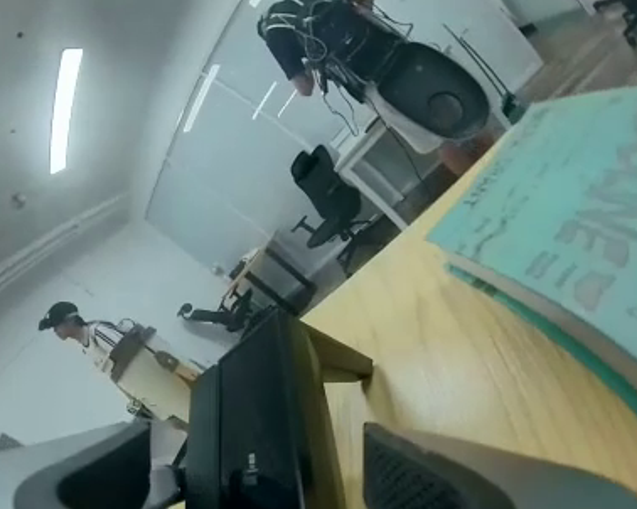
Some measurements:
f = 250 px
The camera is separated from point column 34, row 147 by 5.0 feet.
The distance between the lens and point column 61, row 235 is 6.5 feet.
Point column 294, row 302 has a depth from the camera of 9.4 feet.
